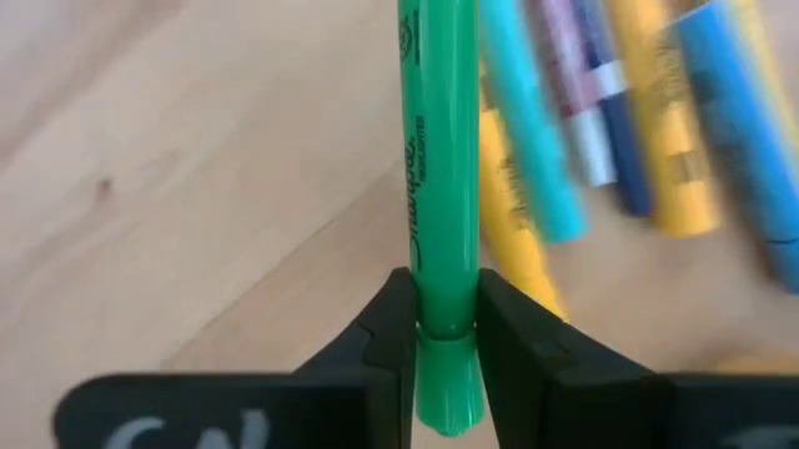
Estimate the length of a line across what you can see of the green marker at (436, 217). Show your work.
Actual size ~ 1.7 cm
Endpoints: (408, 218), (477, 217)
Size in pixels = sqrt((477 - 408)**2 + (218 - 217)**2) = 69 px
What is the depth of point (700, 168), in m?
0.14
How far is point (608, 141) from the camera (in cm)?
15.1
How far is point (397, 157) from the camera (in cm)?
16.1
